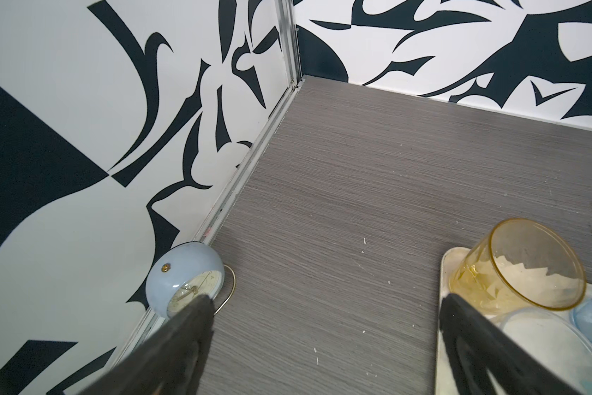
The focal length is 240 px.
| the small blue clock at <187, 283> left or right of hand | left |
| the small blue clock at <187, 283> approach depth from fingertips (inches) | 5 |
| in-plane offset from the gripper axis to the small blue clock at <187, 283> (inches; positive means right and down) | -6, 6 |
